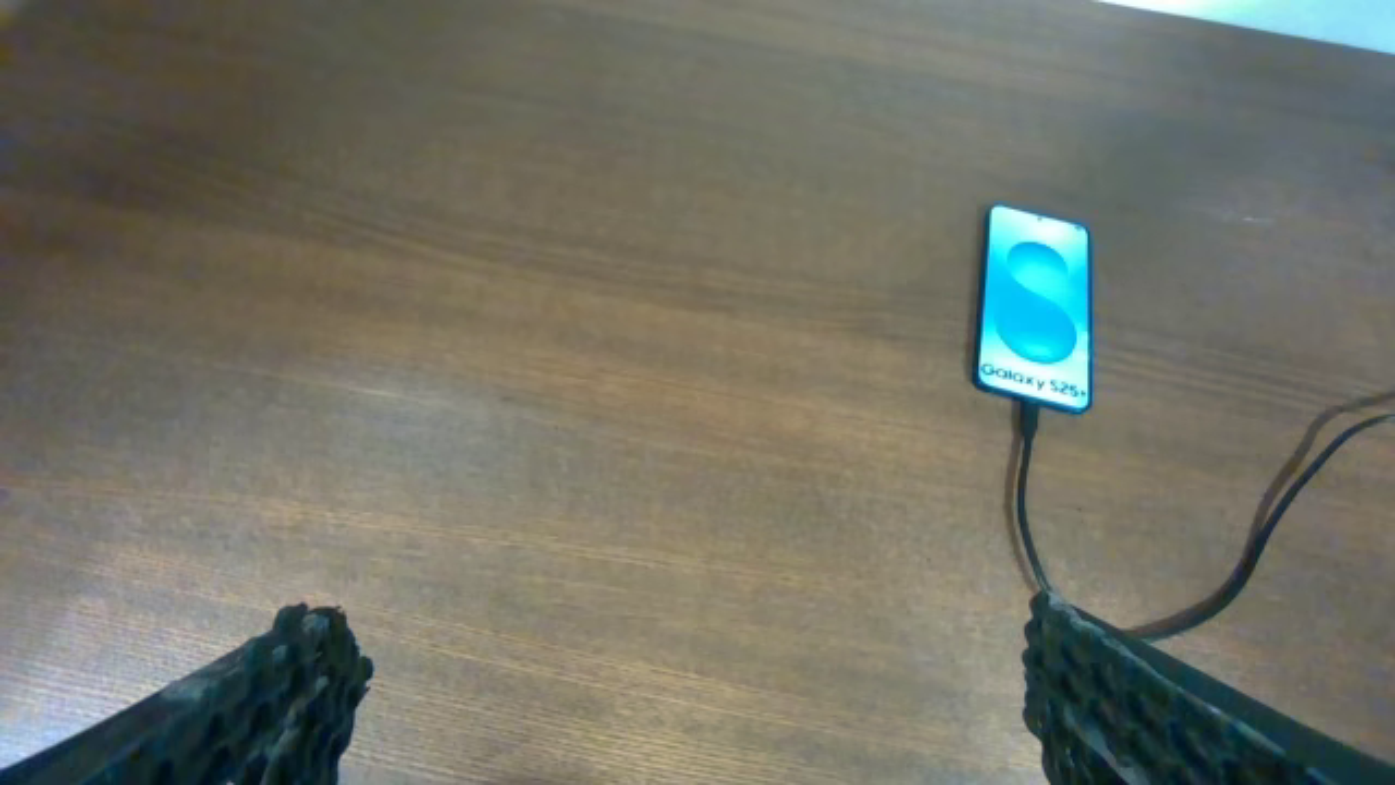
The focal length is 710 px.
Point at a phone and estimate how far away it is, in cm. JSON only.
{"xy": [1034, 367], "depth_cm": 45.7}
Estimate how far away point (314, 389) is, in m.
0.41
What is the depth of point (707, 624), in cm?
37.4
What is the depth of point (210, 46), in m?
0.52
